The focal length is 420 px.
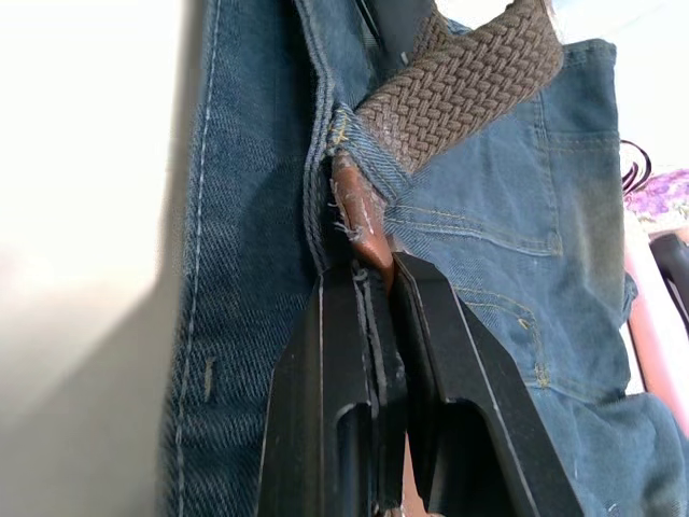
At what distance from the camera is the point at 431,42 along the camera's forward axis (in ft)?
0.463

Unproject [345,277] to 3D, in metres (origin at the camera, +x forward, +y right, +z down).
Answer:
(0.075, 0.000, 0.004)

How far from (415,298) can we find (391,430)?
0.021m

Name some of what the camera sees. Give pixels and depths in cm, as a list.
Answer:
- braid (463, 91): 13.1 cm

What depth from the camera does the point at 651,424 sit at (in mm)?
249

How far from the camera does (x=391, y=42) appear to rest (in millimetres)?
154

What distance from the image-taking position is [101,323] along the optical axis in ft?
0.257

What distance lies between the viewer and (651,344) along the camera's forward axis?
0.422 metres

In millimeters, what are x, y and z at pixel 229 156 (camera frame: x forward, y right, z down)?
(100, -27, -23)

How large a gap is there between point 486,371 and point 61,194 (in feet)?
0.272

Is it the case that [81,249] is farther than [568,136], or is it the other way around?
[568,136]

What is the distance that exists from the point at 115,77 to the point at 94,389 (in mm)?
67

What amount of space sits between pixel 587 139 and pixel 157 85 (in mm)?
311

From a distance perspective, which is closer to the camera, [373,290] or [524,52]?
[373,290]

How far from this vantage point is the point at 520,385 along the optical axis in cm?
6.1

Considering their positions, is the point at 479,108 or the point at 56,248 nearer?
the point at 56,248

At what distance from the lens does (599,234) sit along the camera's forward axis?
290 millimetres

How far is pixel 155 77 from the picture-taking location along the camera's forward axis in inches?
3.84
